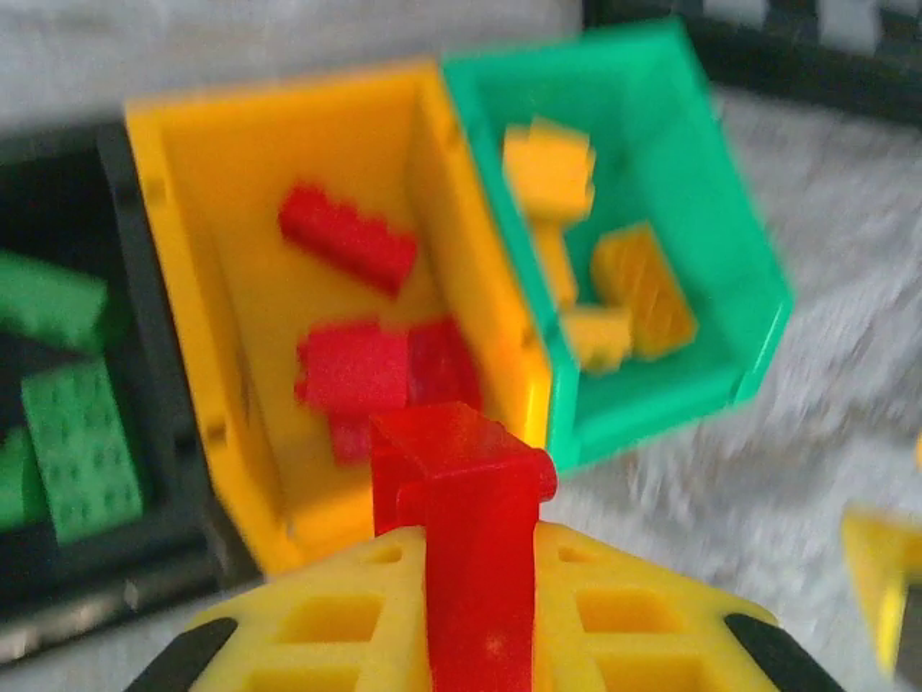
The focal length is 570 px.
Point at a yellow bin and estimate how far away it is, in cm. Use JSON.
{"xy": [372, 136], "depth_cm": 25.2}
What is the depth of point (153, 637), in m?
0.236
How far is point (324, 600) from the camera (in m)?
0.070
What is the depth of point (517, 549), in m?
0.084
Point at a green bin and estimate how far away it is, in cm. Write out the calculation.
Position in the image: (625, 85)
Opposite edges: (578, 39), (684, 421)
Size in pixels = √((684 - 578)² + (421 - 39)²) = 396 px
Real size ≈ 18.3 cm
Depth = focal length · real size / size in pixels = 570 · 18.3 / 396 = 26.3 cm
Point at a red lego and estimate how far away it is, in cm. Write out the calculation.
Position in the image: (356, 244)
Opposite edges: (284, 203), (410, 270)
Size in pixels = √((410 - 284)² + (270 - 203)²) = 143 px
Real size ≈ 6.4 cm
Depth = focal length · real size / size in pixels = 570 · 6.4 / 143 = 25.5 cm
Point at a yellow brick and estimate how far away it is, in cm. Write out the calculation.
Position in the image: (631, 274)
Opposite edges: (611, 234), (669, 352)
Size in pixels = √((669 - 611)² + (352 - 234)²) = 131 px
Real size ≈ 6.8 cm
Depth = focal length · real size / size in pixels = 570 · 6.8 / 131 = 29.6 cm
